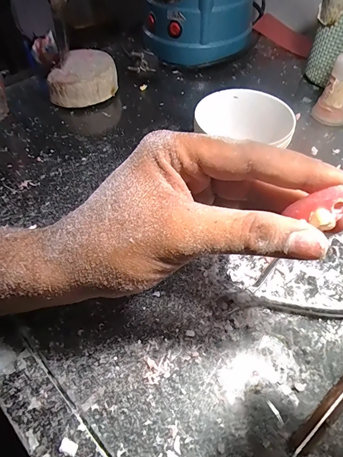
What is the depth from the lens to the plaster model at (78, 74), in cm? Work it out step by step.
Edges: (47, 78), (117, 78)
Real size across the view ≈ 9.2 cm
Size in the image = 117 − 47 = 70 px
Focal length ≈ 300 px
Distance from the camera = focal length × real size ÷ size in the image = 300 × 9.2 ÷ 70 = 39.4 cm
